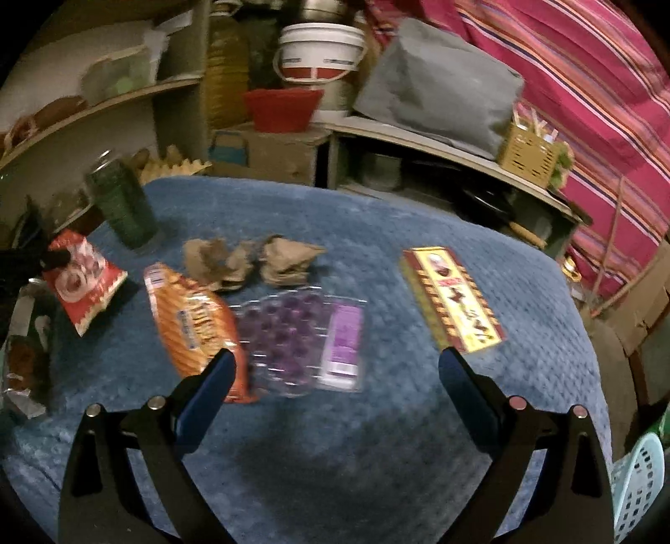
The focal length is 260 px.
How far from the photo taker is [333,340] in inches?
7.25

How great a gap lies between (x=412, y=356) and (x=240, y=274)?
159 millimetres

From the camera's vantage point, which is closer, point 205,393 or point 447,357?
point 205,393

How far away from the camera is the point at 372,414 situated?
6.04 inches

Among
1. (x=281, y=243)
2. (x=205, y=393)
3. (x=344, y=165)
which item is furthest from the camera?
(x=344, y=165)

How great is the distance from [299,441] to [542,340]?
9.66 inches

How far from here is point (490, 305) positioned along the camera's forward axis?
229 mm

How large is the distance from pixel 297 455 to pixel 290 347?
0.078 meters

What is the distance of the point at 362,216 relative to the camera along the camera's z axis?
30.4 cm

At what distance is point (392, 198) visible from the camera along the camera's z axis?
74.4 centimetres

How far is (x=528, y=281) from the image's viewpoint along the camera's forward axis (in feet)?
0.841

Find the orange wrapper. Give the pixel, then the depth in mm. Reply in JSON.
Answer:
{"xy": [193, 318], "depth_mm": 172}

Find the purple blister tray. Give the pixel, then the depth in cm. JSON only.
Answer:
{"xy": [302, 335], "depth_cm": 18.8}

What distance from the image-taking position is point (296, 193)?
32.8 centimetres

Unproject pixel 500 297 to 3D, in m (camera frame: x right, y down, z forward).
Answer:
(0.176, 0.025, 0.237)

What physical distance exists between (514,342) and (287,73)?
0.931 metres

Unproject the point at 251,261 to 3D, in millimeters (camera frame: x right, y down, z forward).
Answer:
(-76, -12, 224)

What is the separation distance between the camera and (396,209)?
0.328 metres

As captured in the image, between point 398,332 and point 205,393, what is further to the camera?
point 398,332
